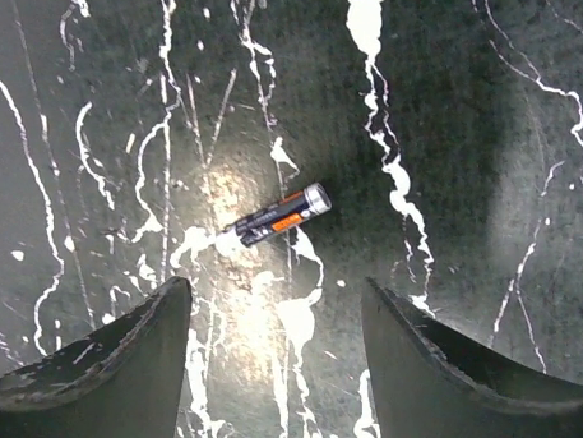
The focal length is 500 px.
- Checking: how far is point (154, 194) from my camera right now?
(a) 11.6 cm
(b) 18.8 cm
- b
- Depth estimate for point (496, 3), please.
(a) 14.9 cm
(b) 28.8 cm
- a
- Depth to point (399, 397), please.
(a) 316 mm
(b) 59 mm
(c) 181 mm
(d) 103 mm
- d
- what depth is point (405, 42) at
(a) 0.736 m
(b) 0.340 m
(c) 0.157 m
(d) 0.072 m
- c
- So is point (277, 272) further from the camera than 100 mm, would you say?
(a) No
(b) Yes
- b
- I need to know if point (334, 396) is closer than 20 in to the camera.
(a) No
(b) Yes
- b
